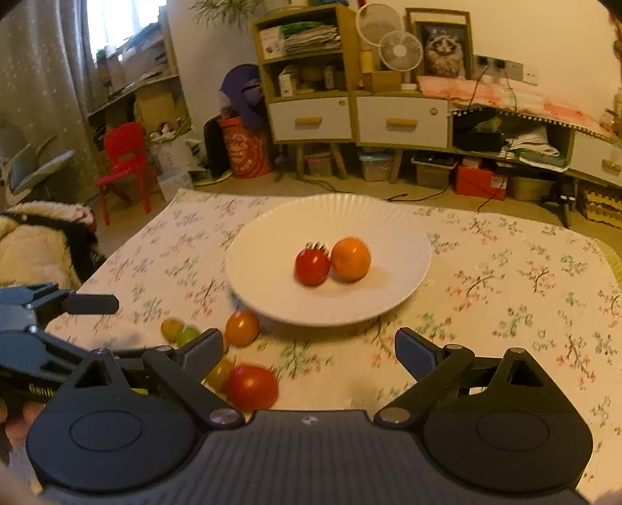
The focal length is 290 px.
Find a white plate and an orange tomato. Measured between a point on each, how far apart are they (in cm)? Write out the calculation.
White plate: at (262, 253), depth ≈ 32.2 cm
Orange tomato: at (350, 256), depth ≈ 27.7 cm
Difference across the image ≈ 9.2 cm
Depth difference = 32.2 − 27.7 = 4.5 cm
Total distance = √(difference across the image² + depth difference²) = √(9.2² + 4.5²) = 10.2 cm
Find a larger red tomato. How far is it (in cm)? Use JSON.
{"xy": [251, 388], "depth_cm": 19.3}
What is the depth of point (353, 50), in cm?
91.7
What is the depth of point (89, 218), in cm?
55.3
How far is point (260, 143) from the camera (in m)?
1.367
